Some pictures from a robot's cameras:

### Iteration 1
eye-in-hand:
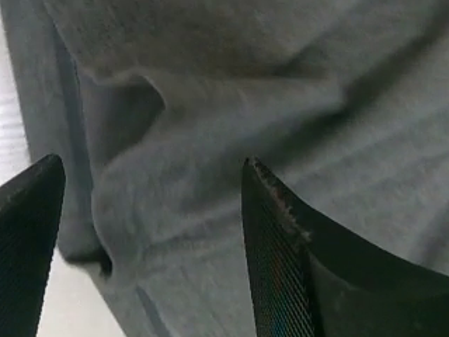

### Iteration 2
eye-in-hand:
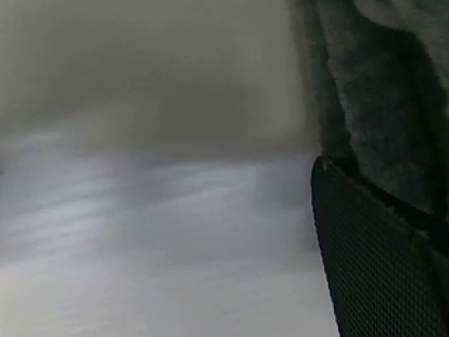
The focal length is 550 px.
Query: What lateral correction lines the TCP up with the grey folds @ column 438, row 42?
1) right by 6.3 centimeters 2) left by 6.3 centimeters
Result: 1
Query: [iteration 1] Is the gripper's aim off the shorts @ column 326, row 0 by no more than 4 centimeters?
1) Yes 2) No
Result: 2
